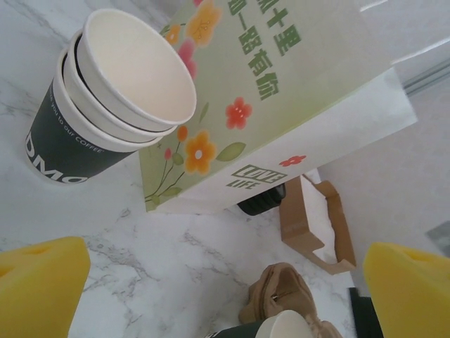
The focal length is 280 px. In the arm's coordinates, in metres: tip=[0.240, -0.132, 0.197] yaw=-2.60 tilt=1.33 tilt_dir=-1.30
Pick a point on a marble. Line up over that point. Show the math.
Marble: at (171, 274)
Going straight down, the gripper lands at: (28, 321)
Gap right in the image ~ 0.118 m
Gap up in the image ~ 0.063 m
Image right, in the arm's axes = (cos(yaw), sin(yaw)) = (cos(-2.60), sin(-2.60)) = (-0.857, -0.516)
Image up, in the arm's axes = (-sin(yaw), cos(yaw)) = (0.516, -0.857)
Move = gap right * image right + gap up * image up = 0.118 * (-0.857, -0.516) + 0.063 * (0.516, -0.857) = (-0.069, -0.115) m
Target = tip + move = (0.240, -0.132) + (-0.069, -0.115) = (0.171, -0.247) m
Length of the move = sqrt((-0.069)**2 + (-0.115)**2) = 0.134 m
Already lined up (within 0.02 m)? 0.134 >= 0.02, so no
